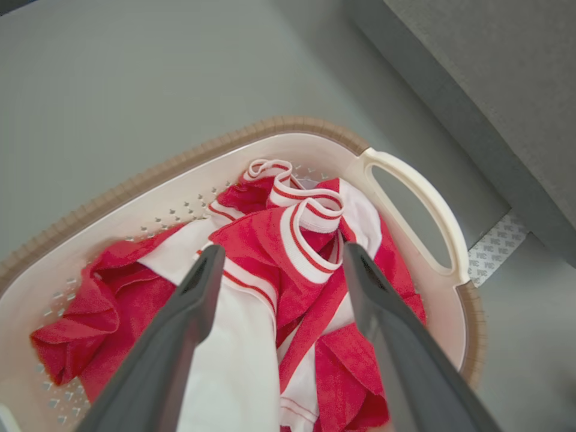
Estimate the camera's range to the clothing near (254, 240). Reply in plain English.
It's roughly 209mm from the lens.
Quick one: how much further out is point (3, 204) than point (314, 257)? Reply in plain English.
Point (3, 204) is 125mm farther back.
Compute the depth of point (147, 242) in camera coordinates. Reply in plain English.
Approximately 231mm.
In this picture, how far from the camera is point (359, 192)? Reply in plain English.
About 239mm.
Where along the depth axis is point (420, 351), counting from the camera? Reply in plain English.
Point (420, 351) sits about 65mm away.
